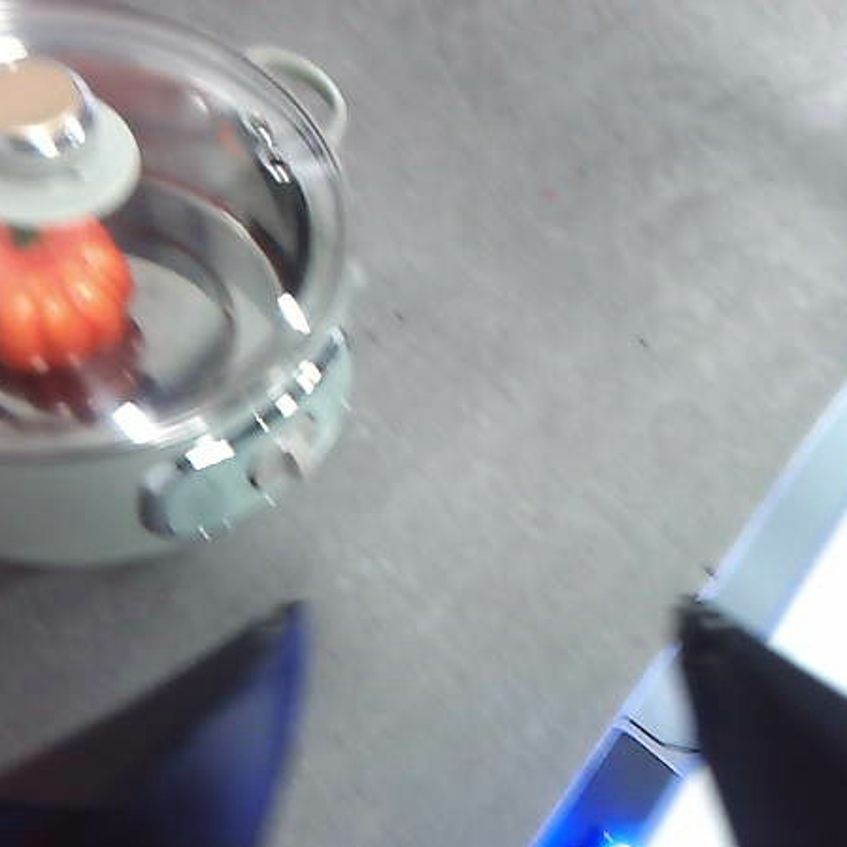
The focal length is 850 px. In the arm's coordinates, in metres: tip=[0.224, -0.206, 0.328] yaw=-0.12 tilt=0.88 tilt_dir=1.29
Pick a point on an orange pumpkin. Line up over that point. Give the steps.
Orange pumpkin: pixel (33, 291)
Spot straight below the gripper: (361, 833)
Offset right in the picture ≈ -0.166 m
Offset up in the picture ≈ 0.208 m
Picture right, in the arm's axes = (cos(yaw), sin(yaw)) = (cos(-0.12), sin(-0.12)) = (0.993, -0.120)
Picture up, in the arm's axes = (-sin(yaw), cos(yaw)) = (0.120, 0.993)
Move = offset right × picture right + offset up × picture up = -0.166 × (0.993, -0.120) + 0.208 × (0.120, 0.993) = (-0.140, 0.226) m
New position = tip + move = (0.224, -0.206) + (-0.140, 0.226) = (0.084, 0.020) m
Distance to move = √((-0.140)² + 0.226²) = 0.266 m
Lined up before the move (within 0.02 m)? 0.266 ≥ 0.02, so no
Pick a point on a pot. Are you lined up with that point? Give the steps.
Pot: pixel (82, 500)
Spot straight below the gripper: (361, 833)
Offset right in the picture ≈ -0.126 m
Offset up in the picture ≈ 0.111 m
Picture right, in the arm's axes = (cos(yaw), sin(yaw)) = (cos(-0.12), sin(-0.12)) = (0.993, -0.120)
Picture up, in the arm's axes = (-sin(yaw), cos(yaw)) = (0.120, 0.993)
Move = offset right × picture right + offset up × picture up = -0.126 × (0.993, -0.120) + 0.111 × (0.120, 0.993) = (-0.112, 0.125) m
New position = tip + move = (0.224, -0.206) + (-0.112, 0.125) = (0.112, -0.081) m
Distance to move = √((-0.112)² + 0.125²) = 0.168 m
Lined up (within 0.02 m)? 0.168 ≥ 0.02, so no
